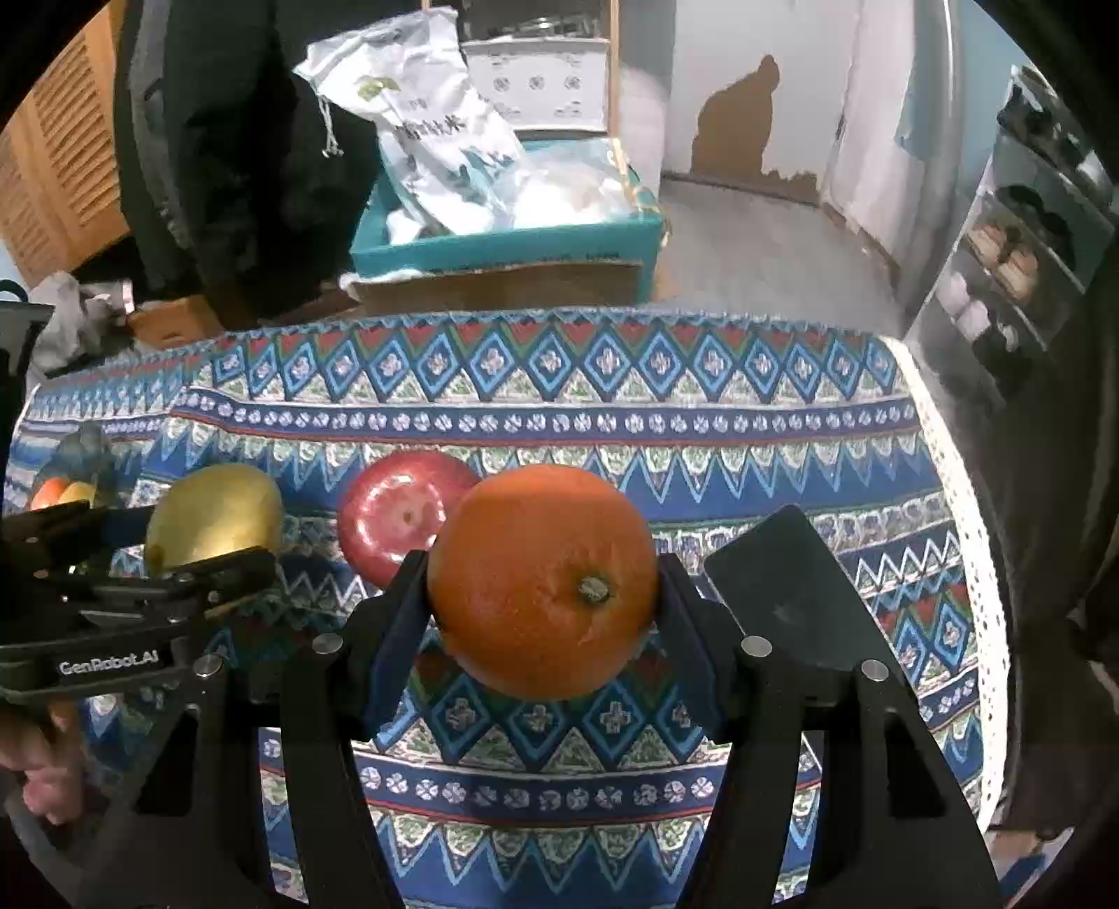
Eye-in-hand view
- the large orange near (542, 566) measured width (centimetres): 5.5
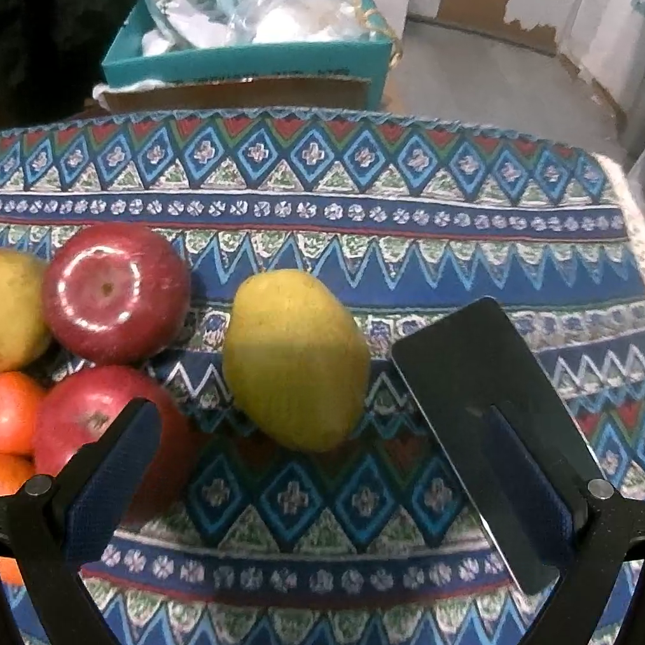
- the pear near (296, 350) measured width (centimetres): 6.0
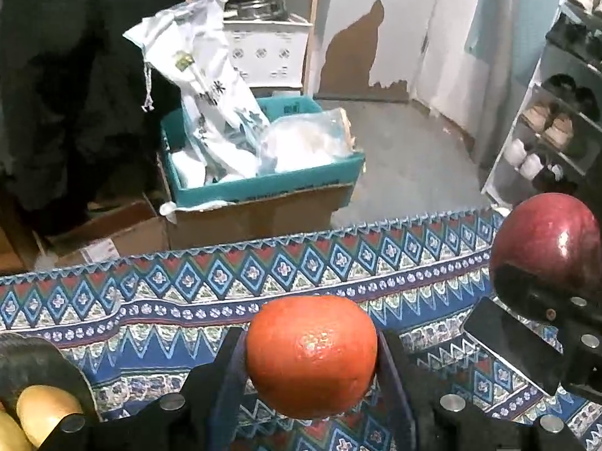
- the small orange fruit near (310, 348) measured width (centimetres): 4.1
